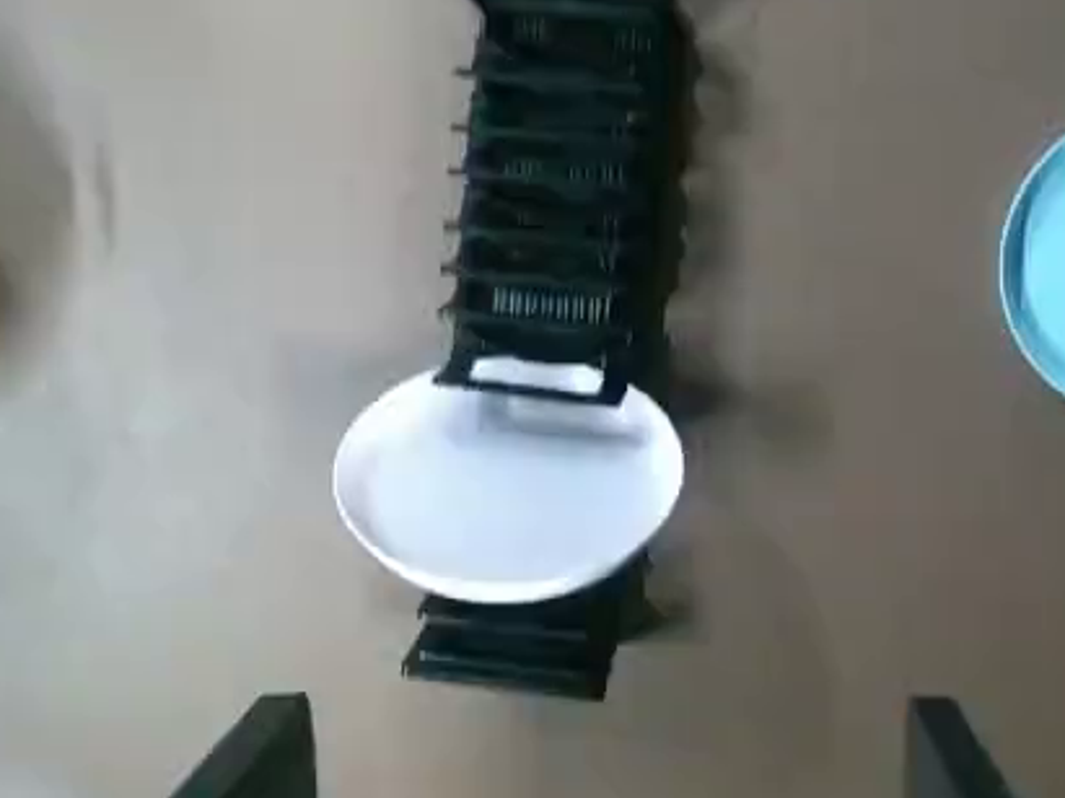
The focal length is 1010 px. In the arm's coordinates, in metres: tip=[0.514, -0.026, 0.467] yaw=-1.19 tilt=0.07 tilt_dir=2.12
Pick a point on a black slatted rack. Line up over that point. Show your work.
Black slatted rack: at (568, 226)
Going straight down, the gripper lands at: (713, 345)
Offset right in the picture ~ -0.079 m
Offset up in the picture ~ 0.074 m
Picture right, in the arm's axes = (cos(yaw), sin(yaw)) = (cos(-1.19), sin(-1.19)) = (0.372, -0.928)
Picture up, in the arm's axes = (-sin(yaw), cos(yaw)) = (0.928, 0.372)
Move = offset right * picture right + offset up * picture up = -0.079 * (0.372, -0.928) + 0.074 * (0.928, 0.372) = (0.039, 0.101) m
Goal = tip + move = (0.514, -0.026) + (0.039, 0.101) = (0.553, 0.075) m
Distance to move = sqrt(0.039**2 + 0.101**2) = 0.108 m
Lined up before the move (within 0.02 m)? 0.108 >= 0.02, so no
